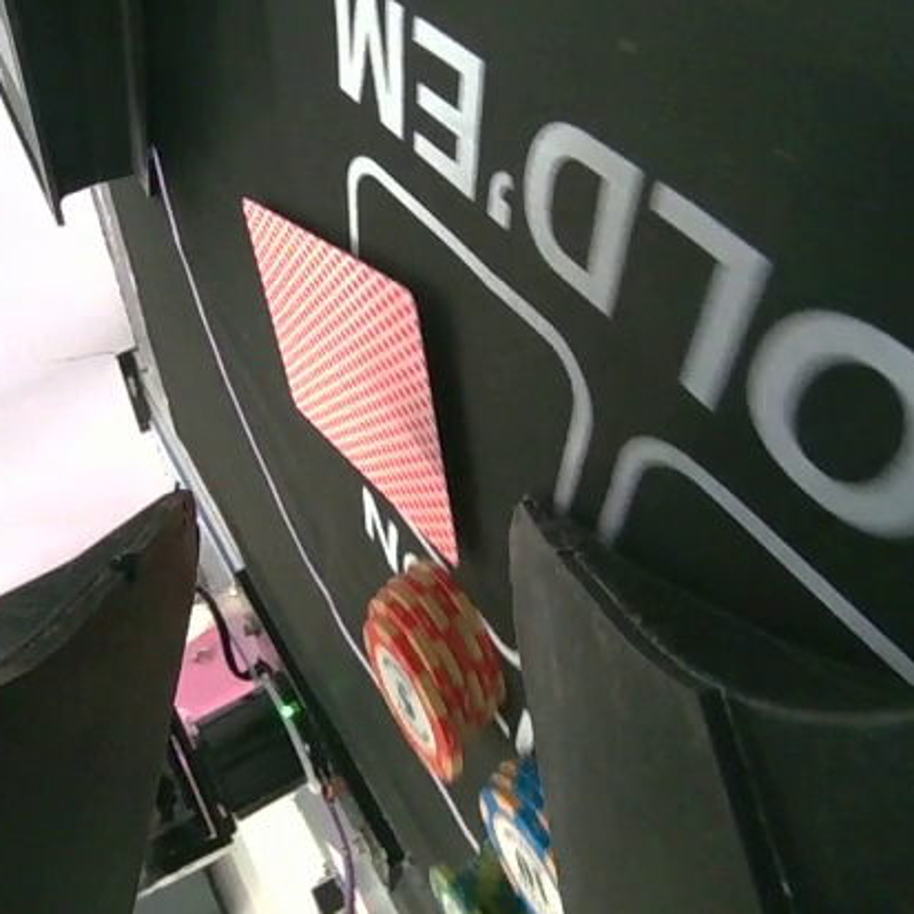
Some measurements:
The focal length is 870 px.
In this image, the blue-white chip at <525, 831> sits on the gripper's right.
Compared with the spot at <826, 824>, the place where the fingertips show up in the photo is higher.
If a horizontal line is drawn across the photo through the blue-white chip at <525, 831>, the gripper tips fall above it.
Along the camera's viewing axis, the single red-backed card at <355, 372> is 195 mm out.
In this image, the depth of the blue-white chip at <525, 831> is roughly 182 mm.
